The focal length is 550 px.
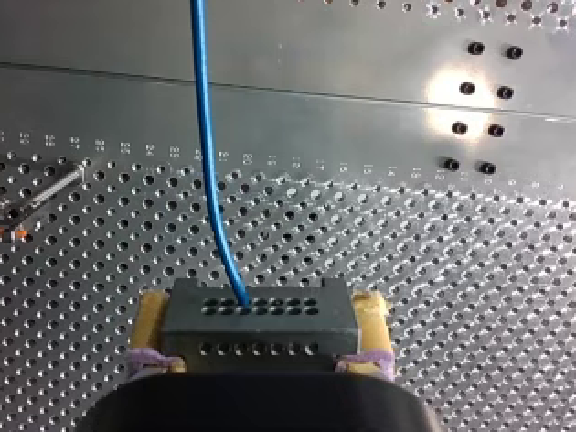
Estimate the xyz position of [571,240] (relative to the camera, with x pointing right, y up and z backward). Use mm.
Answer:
(244, -22, -493)

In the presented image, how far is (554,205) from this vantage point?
0.482 meters

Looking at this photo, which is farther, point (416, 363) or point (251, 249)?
point (416, 363)

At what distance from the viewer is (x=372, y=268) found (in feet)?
1.606

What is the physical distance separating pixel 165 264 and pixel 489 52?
313mm

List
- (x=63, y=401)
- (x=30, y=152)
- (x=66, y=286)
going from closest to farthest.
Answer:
(x=30, y=152)
(x=66, y=286)
(x=63, y=401)

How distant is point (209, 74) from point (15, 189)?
7.36 inches

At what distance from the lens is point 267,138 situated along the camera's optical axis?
0.448m

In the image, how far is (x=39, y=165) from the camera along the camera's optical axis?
0.441 m

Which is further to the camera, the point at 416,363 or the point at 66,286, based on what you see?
the point at 416,363

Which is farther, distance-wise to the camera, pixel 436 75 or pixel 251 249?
pixel 251 249

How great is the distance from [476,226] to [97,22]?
0.348m

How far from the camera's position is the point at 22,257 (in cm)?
46.2

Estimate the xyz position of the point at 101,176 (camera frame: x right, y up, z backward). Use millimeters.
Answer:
(-155, 33, -452)

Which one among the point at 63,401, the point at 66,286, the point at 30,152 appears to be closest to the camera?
the point at 30,152

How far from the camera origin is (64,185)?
0.411 meters

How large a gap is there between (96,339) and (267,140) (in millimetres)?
238

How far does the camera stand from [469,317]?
507 mm

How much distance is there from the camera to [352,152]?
17.98 inches

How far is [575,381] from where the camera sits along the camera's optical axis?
534 millimetres

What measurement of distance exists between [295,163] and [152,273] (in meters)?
0.157

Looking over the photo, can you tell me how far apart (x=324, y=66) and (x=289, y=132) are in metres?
0.057

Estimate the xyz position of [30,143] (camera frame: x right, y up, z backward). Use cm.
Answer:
(-20.8, 5.8, -43.6)
